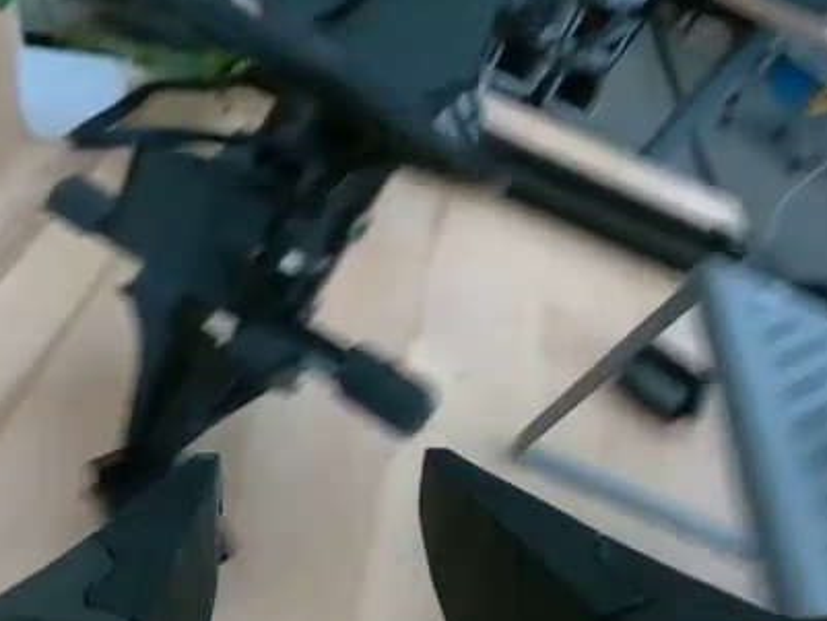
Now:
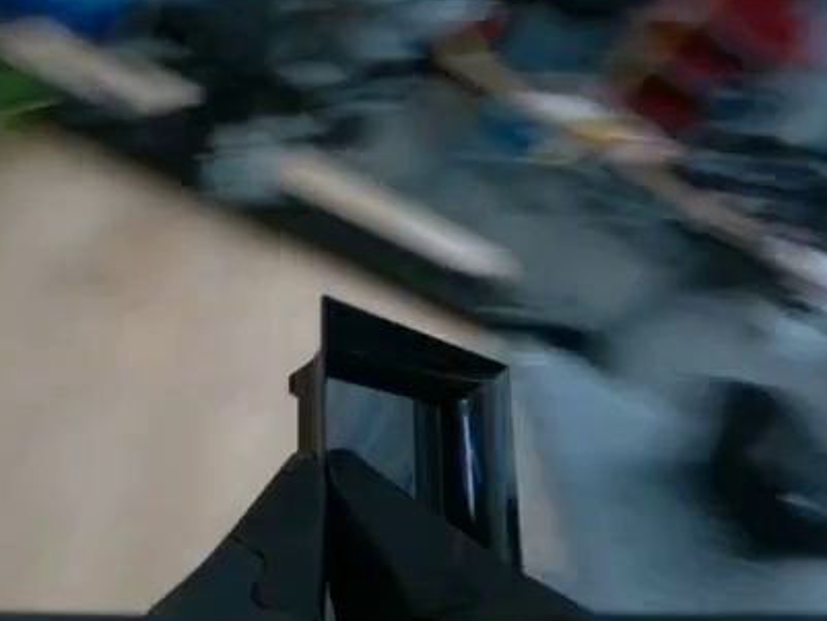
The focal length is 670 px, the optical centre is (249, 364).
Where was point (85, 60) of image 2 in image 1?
hidden
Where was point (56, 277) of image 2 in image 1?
hidden
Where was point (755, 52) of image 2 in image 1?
out of view
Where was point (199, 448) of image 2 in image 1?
hidden
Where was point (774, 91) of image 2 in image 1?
out of view
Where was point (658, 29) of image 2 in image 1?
out of view
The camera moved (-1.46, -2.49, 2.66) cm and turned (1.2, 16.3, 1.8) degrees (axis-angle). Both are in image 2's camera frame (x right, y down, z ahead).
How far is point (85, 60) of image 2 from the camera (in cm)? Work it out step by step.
Match in image 1: hidden, so can't triangulate
Estimated depth ≈ 54.4 cm
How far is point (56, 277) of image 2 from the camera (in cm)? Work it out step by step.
Match in image 1: hidden, so can't triangulate
Estimated depth ≈ 40.5 cm
